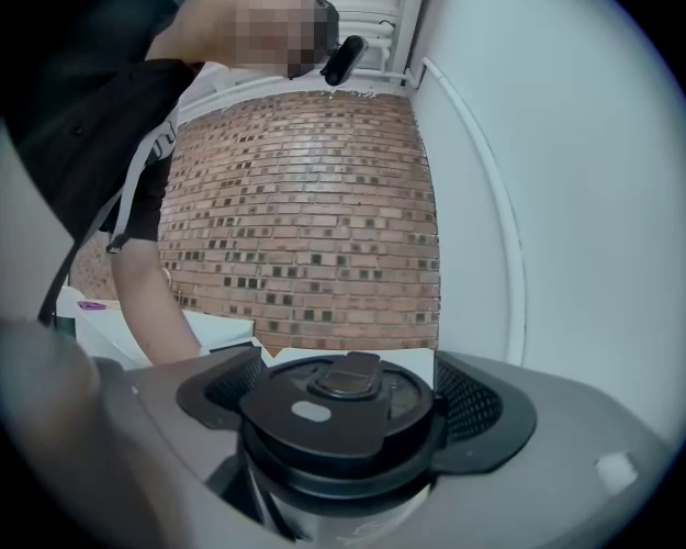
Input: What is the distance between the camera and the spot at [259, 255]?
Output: Approximately 70.8 centimetres
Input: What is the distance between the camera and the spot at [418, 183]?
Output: Approximately 75.0 centimetres
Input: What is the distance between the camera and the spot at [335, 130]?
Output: Approximately 79.2 centimetres
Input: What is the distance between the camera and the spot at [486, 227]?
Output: Approximately 41.5 centimetres
